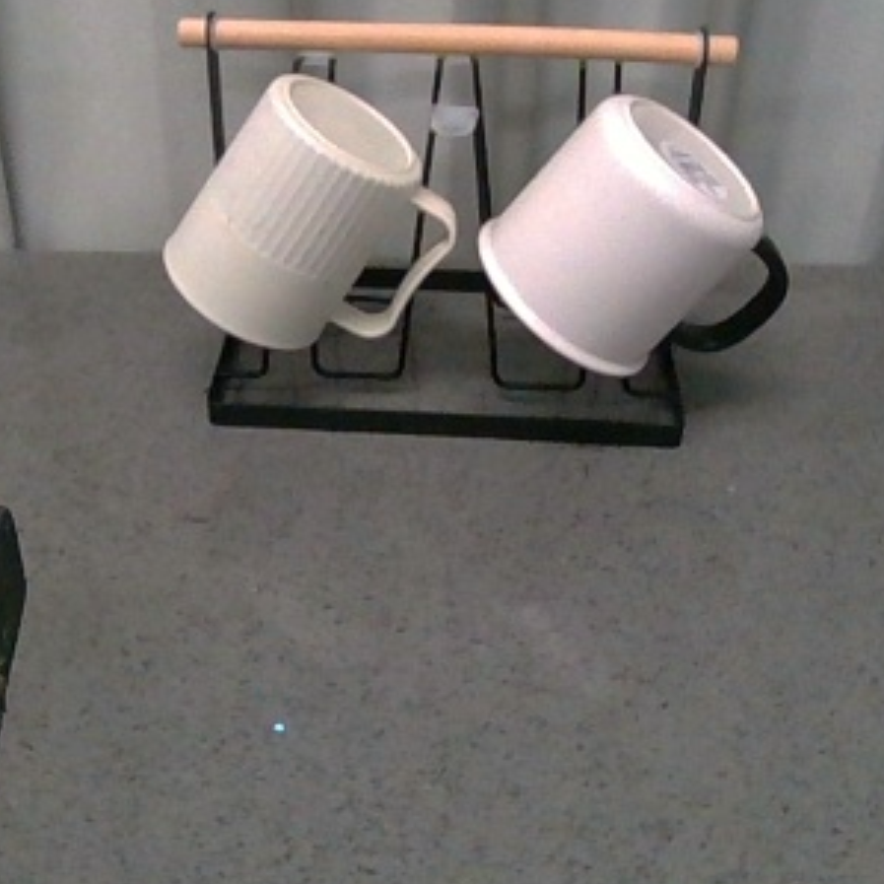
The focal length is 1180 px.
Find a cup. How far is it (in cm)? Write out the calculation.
Location: (314, 178)
Opposite edges: (246, 338), (389, 124)
Size in the image = sqrt((389 - 246)**2 + (338 - 124)**2) = 257 px
Real size ~ 11.2 cm
Depth = focal length * real size / size in the image = 1180 * 11.2 / 257 = 51.4 cm
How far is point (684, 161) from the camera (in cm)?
49.0
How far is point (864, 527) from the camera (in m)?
0.504
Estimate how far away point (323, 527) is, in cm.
50.5
